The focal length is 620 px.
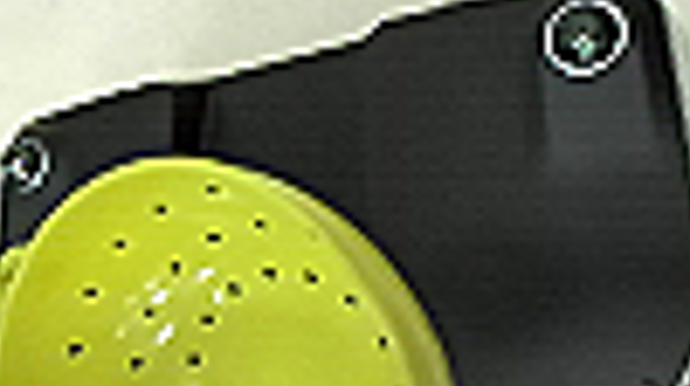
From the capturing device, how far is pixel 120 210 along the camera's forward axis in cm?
16.5

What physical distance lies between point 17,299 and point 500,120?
355 millimetres

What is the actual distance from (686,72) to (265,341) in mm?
401

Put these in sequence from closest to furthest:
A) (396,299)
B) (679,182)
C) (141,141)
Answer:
(396,299) → (679,182) → (141,141)

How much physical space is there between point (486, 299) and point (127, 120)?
39.7 cm

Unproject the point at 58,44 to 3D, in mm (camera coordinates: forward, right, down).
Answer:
(979, -433, -226)

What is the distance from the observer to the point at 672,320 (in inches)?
14.75

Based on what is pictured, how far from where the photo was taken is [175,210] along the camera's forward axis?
16.4 centimetres

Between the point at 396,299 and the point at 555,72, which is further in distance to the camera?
the point at 555,72

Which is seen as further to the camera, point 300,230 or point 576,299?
point 576,299

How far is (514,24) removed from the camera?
45.9 cm

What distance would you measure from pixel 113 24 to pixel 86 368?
87.1cm

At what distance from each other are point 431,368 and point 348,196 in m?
0.372

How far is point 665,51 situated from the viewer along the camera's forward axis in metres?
0.412

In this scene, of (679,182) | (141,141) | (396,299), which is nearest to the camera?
(396,299)

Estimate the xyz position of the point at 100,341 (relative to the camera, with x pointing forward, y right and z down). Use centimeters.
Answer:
(17.6, -6.7, 4.1)

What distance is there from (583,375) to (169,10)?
2.500 ft

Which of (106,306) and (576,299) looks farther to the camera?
(576,299)

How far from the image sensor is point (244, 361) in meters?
0.172

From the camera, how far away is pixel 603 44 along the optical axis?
1.389ft

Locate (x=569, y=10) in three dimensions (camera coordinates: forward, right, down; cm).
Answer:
(43.5, 15.9, -13.0)

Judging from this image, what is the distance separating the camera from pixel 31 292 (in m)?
0.167

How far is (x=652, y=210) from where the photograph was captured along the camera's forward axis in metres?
0.394
